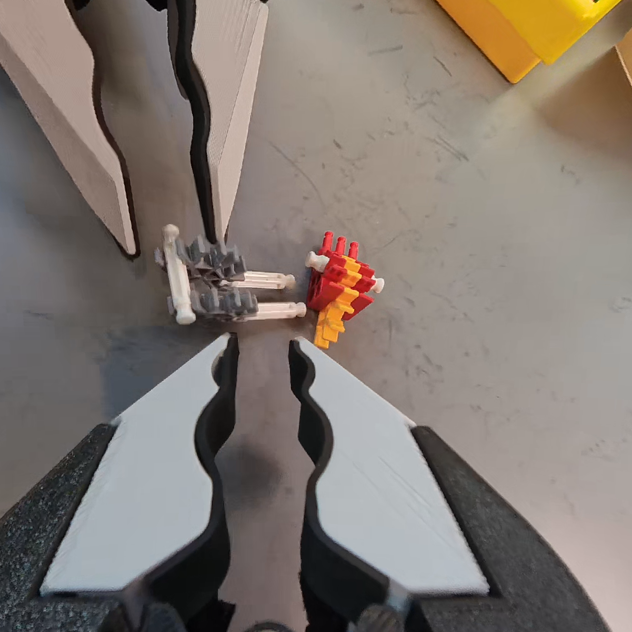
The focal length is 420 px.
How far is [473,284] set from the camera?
0.749 feet

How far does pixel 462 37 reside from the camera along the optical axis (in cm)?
30.4

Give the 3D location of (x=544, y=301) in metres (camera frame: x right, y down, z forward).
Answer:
(0.117, -0.002, 0.245)

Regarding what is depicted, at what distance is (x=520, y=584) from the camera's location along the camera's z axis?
62 millimetres

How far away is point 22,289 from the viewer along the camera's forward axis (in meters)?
0.137

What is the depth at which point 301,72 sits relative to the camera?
234 mm

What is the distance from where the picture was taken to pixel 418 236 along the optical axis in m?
0.225

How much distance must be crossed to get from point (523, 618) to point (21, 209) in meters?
0.181

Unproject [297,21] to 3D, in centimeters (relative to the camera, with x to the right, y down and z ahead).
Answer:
(-1.4, -14.5, 24.7)

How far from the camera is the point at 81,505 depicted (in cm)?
6.6

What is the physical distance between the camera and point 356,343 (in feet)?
0.609

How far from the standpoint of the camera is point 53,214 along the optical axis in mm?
152

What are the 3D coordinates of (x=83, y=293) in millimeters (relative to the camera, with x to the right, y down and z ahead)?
(-84, -6, 145)
